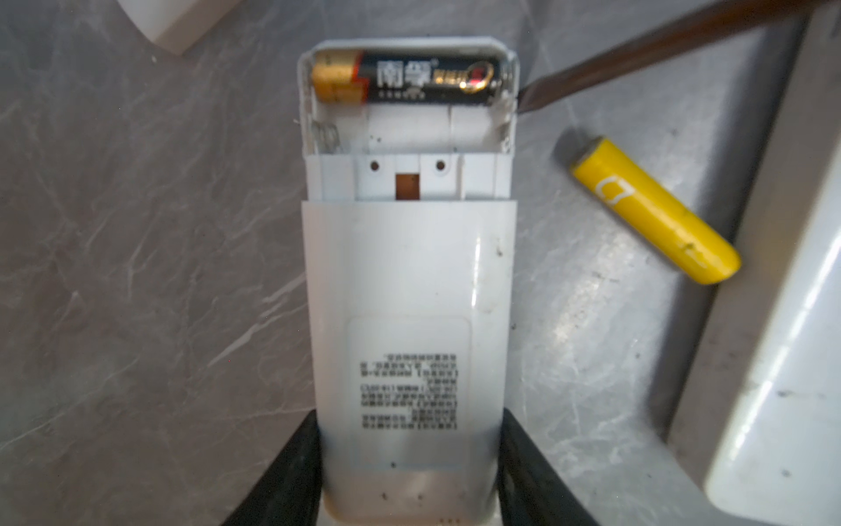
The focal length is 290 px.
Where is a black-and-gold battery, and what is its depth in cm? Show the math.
Location: (355, 77)
Edges: (311, 77), (501, 77)
Size in pixels = 501 - 311 = 190 px
Actual size ≈ 4.4 cm
Distance = focal length × actual size / size in pixels = 290 × 4.4 / 190 = 6.7 cm
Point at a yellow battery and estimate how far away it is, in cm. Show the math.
Location: (676, 231)
Edges: (586, 153), (729, 277)
Size in pixels = √((729 - 586)² + (277 - 153)²) = 189 px
Actual size ≈ 4.3 cm
Distance = focal length × actual size / size in pixels = 290 × 4.3 / 189 = 6.6 cm
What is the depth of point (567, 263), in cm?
8.3
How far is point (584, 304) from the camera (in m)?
0.085
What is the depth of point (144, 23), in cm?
8.2
